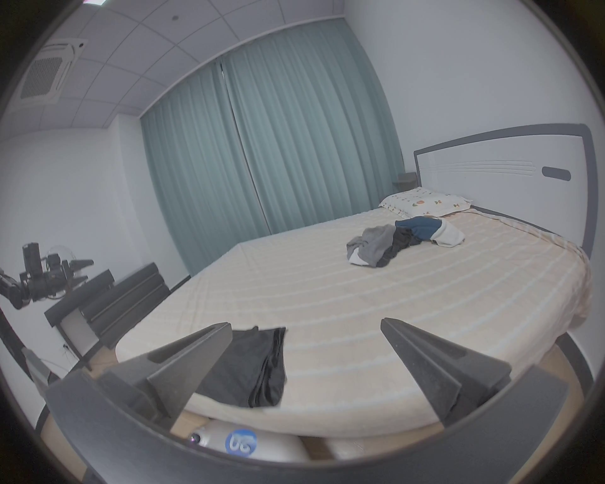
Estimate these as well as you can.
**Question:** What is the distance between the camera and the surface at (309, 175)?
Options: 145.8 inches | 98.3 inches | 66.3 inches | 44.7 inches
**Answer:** 66.3 inches

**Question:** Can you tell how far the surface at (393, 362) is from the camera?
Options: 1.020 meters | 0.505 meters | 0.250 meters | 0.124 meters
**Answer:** 0.250 meters

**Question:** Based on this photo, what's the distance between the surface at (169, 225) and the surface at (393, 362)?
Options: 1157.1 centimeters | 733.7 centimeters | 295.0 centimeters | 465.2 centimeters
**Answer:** 295.0 centimeters

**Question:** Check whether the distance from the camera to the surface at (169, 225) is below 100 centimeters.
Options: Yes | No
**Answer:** No

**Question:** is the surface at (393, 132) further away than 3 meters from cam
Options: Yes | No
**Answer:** No

